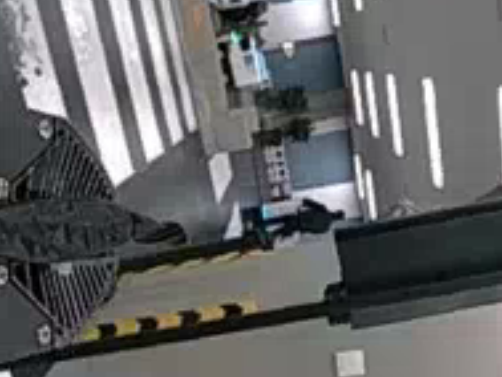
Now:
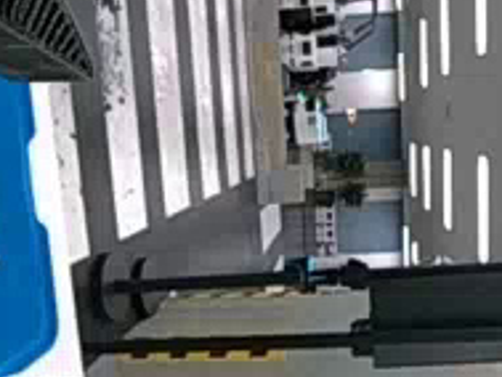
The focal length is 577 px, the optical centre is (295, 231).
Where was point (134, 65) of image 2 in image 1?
[45, 29]
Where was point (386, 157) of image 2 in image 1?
[328, 87]
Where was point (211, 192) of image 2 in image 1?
[153, 153]
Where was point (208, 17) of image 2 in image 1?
out of view
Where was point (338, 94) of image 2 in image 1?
[272, 27]
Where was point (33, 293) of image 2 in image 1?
out of view
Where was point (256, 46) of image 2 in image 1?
out of view
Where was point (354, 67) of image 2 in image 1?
out of view
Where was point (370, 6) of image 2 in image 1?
out of view
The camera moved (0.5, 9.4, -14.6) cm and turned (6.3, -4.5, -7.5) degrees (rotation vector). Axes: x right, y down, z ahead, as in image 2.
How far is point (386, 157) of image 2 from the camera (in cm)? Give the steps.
Same point in image 1: (328, 87)
Lens distortion: small
Corrected for the turn = (328, 87) rotated by (-6.3, 4.5, 7.5) degrees = (387, 160)
Shift in y = 160 - 157 = 3 px, too small to triangulate
Estimated depth ≈ 1124.0 cm
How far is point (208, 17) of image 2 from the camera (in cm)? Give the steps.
Same point in image 1: out of view, so can't triangulate
Estimated depth ≈ 474.3 cm
